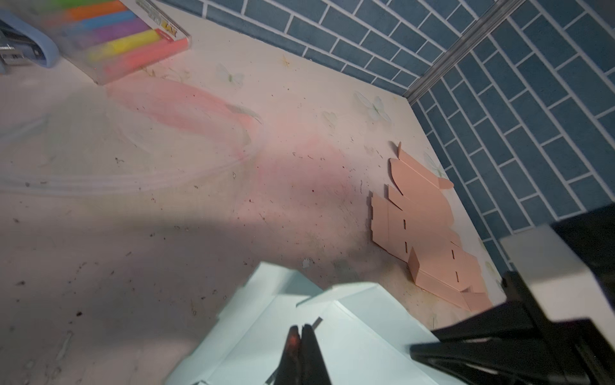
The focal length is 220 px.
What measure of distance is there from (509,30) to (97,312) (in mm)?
925

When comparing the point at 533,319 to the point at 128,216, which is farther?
the point at 128,216

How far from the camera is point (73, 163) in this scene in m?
0.197

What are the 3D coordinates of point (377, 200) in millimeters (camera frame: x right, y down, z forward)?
(143, -16, 395)

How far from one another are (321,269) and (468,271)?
0.380 meters

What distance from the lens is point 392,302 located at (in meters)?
0.148

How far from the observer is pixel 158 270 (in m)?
0.196

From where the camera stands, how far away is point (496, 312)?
15.4 centimetres

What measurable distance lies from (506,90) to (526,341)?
0.677 metres

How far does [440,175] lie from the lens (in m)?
0.596

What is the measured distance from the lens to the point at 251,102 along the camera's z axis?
34.1cm

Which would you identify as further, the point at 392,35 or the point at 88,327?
the point at 392,35

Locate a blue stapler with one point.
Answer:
(26, 47)

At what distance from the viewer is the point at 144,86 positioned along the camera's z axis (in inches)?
10.26

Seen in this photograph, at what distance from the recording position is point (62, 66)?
225 millimetres

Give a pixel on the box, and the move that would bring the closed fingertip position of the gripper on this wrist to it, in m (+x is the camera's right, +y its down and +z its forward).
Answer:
(349,333), offset (0.042, 0.042, 0.080)

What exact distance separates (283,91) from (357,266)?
31.0 centimetres

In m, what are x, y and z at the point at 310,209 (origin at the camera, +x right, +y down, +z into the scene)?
(0.016, 0.000, 0.312)

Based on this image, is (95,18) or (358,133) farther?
(358,133)
